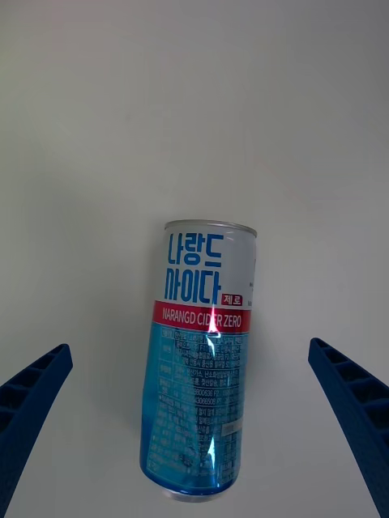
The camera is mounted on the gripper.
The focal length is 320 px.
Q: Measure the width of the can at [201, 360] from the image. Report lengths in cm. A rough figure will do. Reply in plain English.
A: The can at [201, 360] is roughly 5cm across.
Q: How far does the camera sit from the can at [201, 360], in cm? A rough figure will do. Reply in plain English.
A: From the lens, the can at [201, 360] is about 15cm away.
